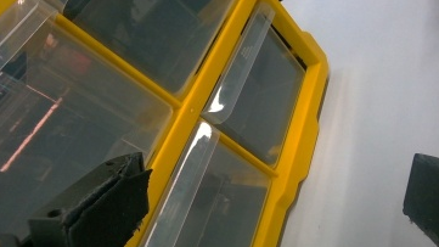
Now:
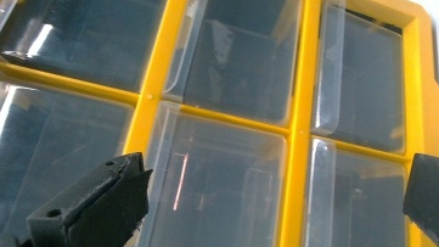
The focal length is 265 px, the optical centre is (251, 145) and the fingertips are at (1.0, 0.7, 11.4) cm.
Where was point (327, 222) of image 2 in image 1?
[184, 209]
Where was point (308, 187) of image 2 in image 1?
[178, 167]
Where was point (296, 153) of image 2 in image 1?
[178, 129]
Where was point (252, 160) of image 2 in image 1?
[128, 127]
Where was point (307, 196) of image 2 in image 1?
[173, 176]
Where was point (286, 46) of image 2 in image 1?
[206, 32]
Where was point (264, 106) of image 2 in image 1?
[166, 71]
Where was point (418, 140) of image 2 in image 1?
[289, 161]
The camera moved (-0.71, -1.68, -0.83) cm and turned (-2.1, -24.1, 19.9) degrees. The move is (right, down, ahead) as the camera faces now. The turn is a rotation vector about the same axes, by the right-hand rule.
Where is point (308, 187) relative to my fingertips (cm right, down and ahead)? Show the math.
Same point in image 1: (178, 167)
Lens distortion: small
Without the rotation = (178, 167) rotated by (2.1, 24.1, -19.9) degrees = (299, 161)
Disparity in y = 161 - 187 = -26 px
Pixels from centre = 161 - 145 = 16 px
Depth = (focal length · move down - pixels from centre · move ahead) / disparity = (265 · (-1.68) - 16 · (-0.83)) / (-26) = (-445.2 - (-13.28)) / (-26) = -431.92 / (-26) = 16.6 cm
Right of the camera = (x - centre x) · depth / focal length = (308 - 251) · 16.6 / 265 = 3.6 cm
Down from the camera = (y - centre y) · depth / focal length = (187 - 145) · 16.6 / 265 = 2.6 cm
Offset = (right, down, depth) - fingertips = (3.6, 2.6, 16.6) - (1.0, 0.7, 11.4) = (2.6, 1.9, 5.2) cm
Would closing now pinch that exact spot? no
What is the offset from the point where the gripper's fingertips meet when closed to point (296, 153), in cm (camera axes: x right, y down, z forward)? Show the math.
Same point in image 1: (178, 129)
Lens distortion: small
Without the rotation = (178, 129) rotated by (2.1, 24.1, -19.9) degrees = (287, 126)
Disparity in y = 126 - 153 = -27 px
Pixels from centre = 126 - 145 = -19 px
Depth = (focal length · move down - pixels from centre · move ahead) / disparity = (265 · (-1.68) - (-19) · (-0.83)) / (-27) = (-445.2 - 15.77) / (-27) = -460.97 / (-27) = 17.1 cm
Right of the camera = (x - centre x) · depth / focal length = (296 - 251) · 17.1 / 265 = 2.9 cm
Down from the camera = (y - centre y) · depth / focal length = (153 - 145) · 17.1 / 265 = 0.5 cm
Offset = (right, down, depth) - fingertips = (2.9, 0.5, 17.1) - (1.0, 0.7, 11.4) = (1.9, -0.2, 5.7) cm
Would closing now pinch that exact spot? no
